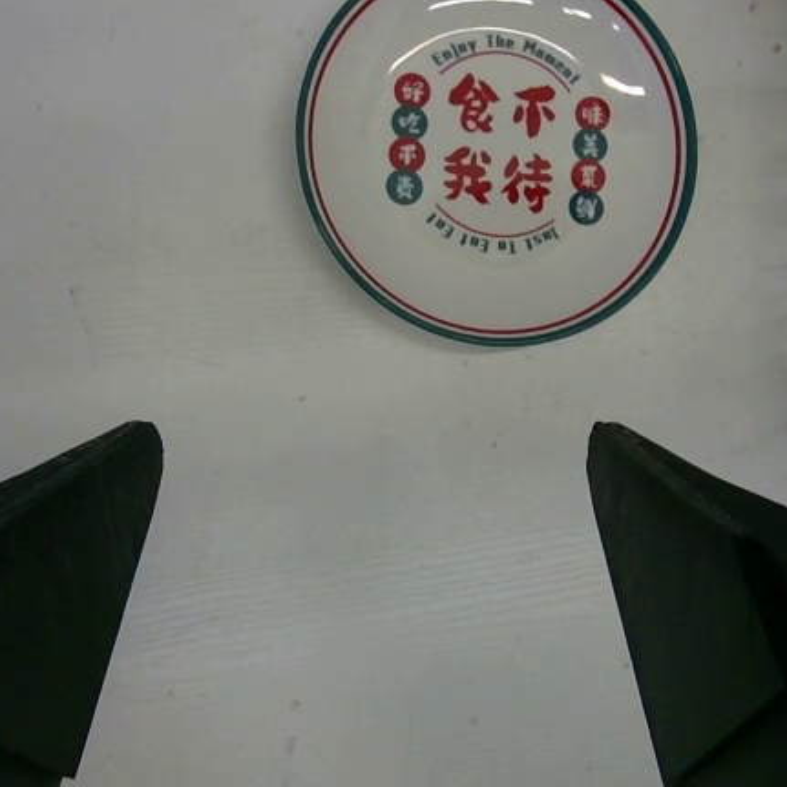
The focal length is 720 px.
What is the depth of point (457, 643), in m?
0.364
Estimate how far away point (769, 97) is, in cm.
39.0
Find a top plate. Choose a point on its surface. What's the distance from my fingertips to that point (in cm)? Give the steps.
Where the fingertips would meet: pixel (371, 436), depth ~ 14.9 cm
Top plate: pixel (497, 119), depth ~ 36.0 cm
Forward = object depth - fingertip depth = 36.0 - 14.9 = 21.1 cm
Right of the fingertips ~ 5.5 cm
Down from the fingertips ~ -13.7 cm
Total distance = sqrt(forward**2 + right**2 + down**2) = sqrt(21.1**2 + 5.5**2 + (-13.7)**2) = 25.8 cm
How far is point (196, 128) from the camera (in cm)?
35.3
